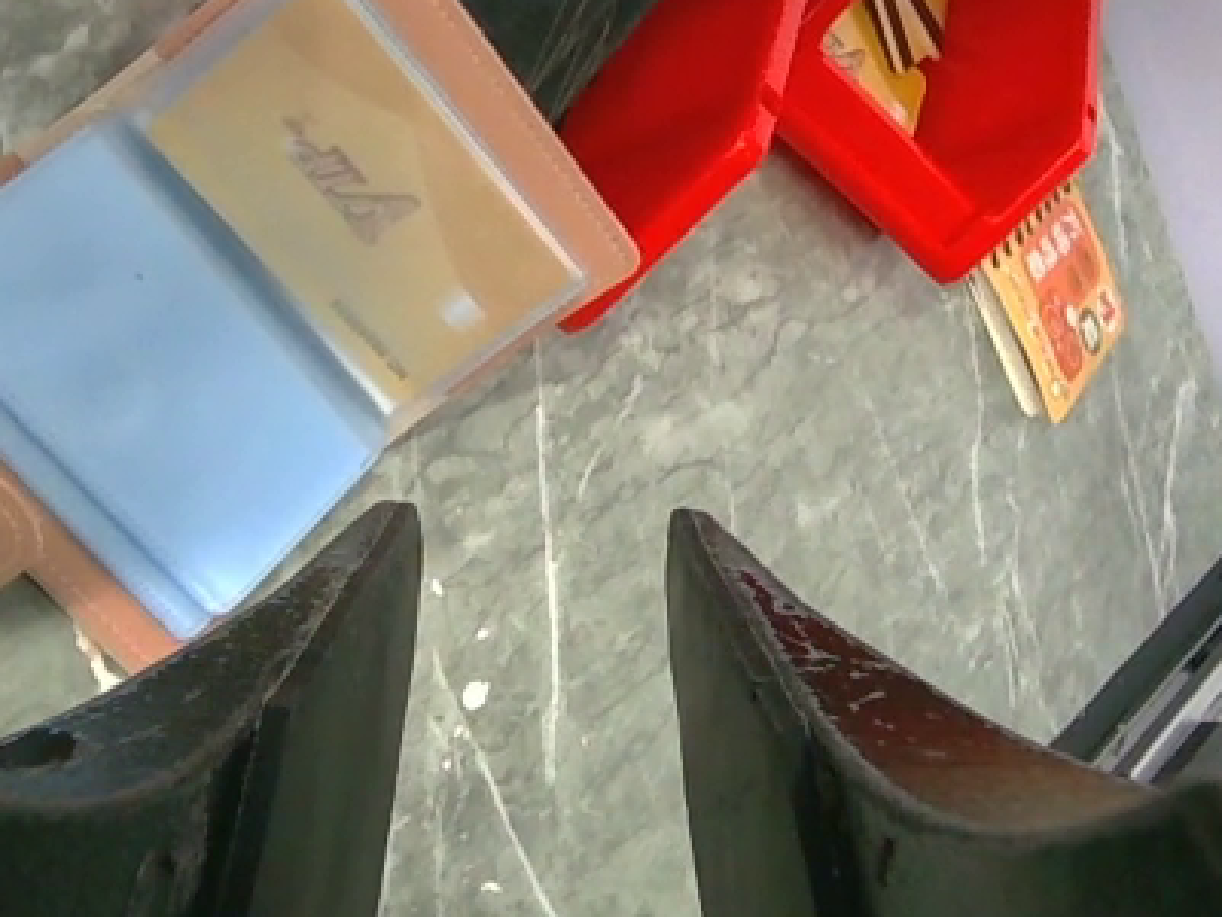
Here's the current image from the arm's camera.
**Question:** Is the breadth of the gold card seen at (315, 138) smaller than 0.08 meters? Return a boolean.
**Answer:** true

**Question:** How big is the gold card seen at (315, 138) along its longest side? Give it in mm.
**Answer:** 88 millimeters

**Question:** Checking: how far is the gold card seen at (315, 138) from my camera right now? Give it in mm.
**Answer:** 258 millimeters

